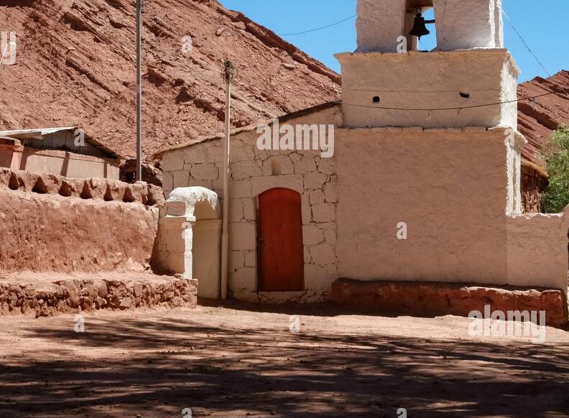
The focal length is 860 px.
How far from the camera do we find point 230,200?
1879 cm

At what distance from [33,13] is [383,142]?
3882 centimetres

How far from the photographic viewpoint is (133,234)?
1339 cm

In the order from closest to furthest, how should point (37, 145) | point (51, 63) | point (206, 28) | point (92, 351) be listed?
point (92, 351) < point (37, 145) < point (51, 63) < point (206, 28)

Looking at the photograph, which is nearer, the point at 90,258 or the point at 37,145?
the point at 90,258

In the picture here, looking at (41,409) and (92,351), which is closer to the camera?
(41,409)

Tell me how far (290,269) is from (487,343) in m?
7.51

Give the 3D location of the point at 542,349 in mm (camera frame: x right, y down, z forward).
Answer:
(3299, 1801, 11048)

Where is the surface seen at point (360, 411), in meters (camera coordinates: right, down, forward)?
(0.48, 1.28, 5.50)

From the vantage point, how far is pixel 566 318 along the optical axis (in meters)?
16.2

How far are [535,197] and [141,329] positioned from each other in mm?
15435

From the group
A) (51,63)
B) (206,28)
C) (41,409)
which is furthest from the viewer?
(206,28)

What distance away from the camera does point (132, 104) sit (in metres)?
47.2

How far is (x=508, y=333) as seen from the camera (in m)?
14.1

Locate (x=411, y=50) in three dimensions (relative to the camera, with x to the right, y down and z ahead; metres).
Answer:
(2.65, -3.30, 17.73)

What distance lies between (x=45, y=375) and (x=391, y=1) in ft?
42.5

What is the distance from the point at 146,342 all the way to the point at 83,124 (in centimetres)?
3722

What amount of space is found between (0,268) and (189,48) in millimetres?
45569

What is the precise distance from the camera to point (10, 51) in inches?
1896

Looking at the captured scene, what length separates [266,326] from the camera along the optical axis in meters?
13.0

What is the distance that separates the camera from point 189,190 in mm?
16712

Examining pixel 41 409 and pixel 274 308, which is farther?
pixel 274 308

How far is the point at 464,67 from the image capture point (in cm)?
1735
